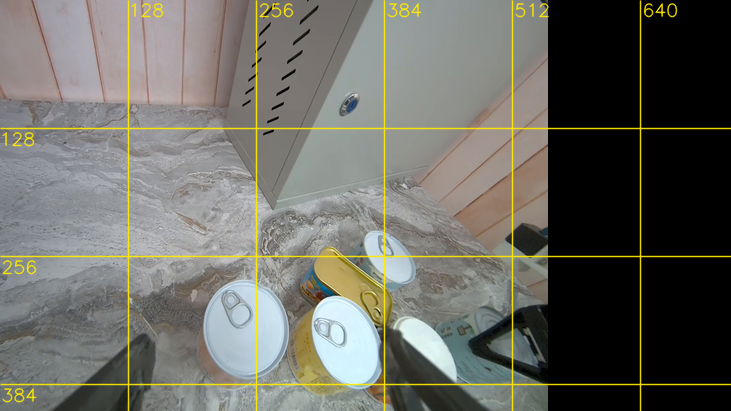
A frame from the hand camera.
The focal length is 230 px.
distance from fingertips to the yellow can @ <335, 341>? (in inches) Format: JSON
{"answer_in": 6.0}

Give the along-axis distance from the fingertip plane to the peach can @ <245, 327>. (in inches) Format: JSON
{"answer_in": 2.9}

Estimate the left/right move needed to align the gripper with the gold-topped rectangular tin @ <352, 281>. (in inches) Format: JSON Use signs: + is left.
{"left_in": -4.3}

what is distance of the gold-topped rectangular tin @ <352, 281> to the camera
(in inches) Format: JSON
{"answer_in": 11.0}

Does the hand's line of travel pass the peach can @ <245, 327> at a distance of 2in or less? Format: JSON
{"answer": false}

